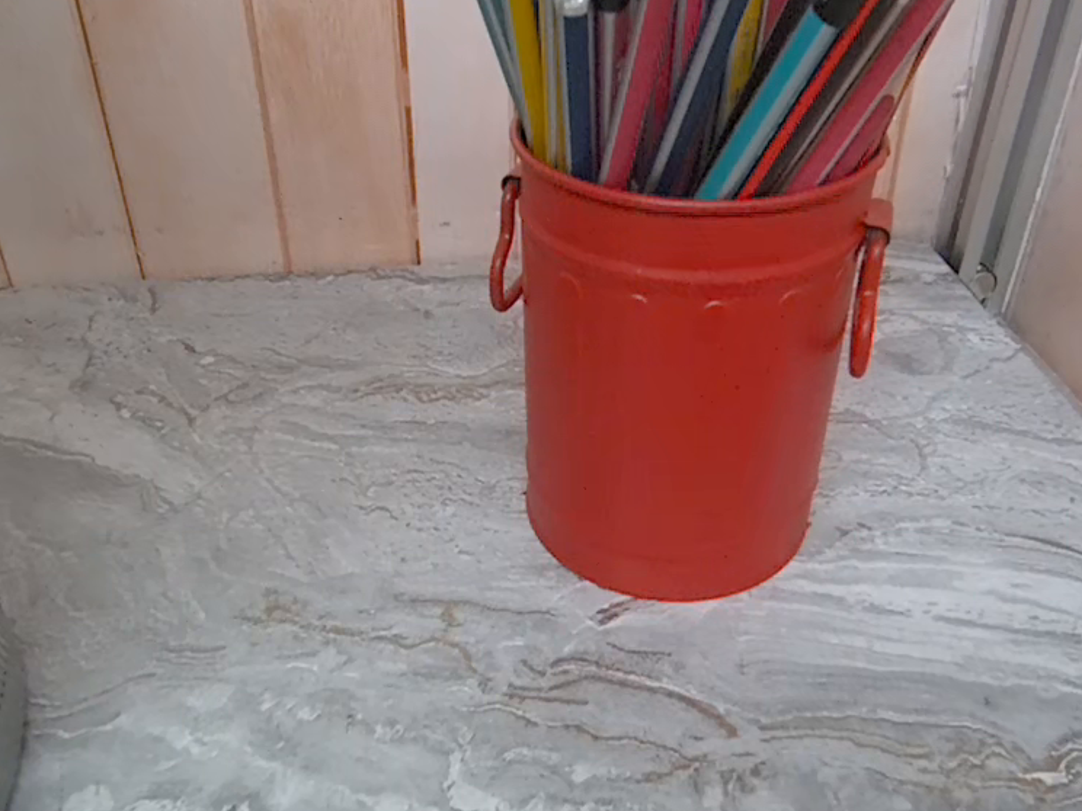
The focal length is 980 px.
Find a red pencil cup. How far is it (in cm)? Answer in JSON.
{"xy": [676, 409], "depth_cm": 25.4}
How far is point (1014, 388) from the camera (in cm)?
38.8
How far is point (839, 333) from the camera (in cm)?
26.3
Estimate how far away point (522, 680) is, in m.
0.270
